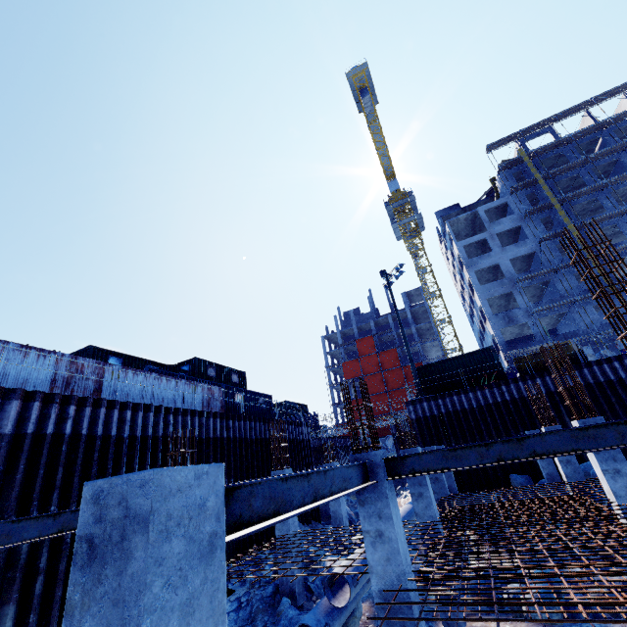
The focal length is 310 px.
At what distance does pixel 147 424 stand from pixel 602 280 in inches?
1707

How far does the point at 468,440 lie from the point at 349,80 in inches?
2008

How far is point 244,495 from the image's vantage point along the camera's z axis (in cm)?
277

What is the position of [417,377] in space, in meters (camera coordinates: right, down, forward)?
(7.81, 4.80, 23.45)

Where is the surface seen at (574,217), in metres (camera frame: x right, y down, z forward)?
(30.37, -11.11, 36.47)

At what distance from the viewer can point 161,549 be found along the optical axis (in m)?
1.69

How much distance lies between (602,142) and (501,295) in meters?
23.2

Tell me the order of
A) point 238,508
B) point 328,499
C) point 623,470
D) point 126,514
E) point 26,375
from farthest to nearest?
point 26,375
point 623,470
point 328,499
point 238,508
point 126,514

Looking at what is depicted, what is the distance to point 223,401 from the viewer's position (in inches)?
811

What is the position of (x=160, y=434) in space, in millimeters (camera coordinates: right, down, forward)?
(-6266, 4945, 12812)

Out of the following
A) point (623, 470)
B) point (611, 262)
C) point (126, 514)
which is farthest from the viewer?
point (623, 470)

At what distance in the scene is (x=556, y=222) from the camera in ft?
122

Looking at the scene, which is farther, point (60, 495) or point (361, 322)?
point (361, 322)

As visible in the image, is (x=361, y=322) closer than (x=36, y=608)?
No

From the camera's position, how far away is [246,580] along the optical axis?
13344 millimetres

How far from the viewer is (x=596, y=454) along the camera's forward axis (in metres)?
8.30

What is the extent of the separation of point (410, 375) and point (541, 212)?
33563 mm

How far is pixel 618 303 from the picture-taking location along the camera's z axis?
105ft

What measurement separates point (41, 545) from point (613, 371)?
88.4 feet

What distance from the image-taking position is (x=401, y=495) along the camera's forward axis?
25.9 m

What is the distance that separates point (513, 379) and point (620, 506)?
13620mm

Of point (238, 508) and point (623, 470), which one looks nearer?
point (238, 508)

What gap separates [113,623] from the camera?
1562 mm
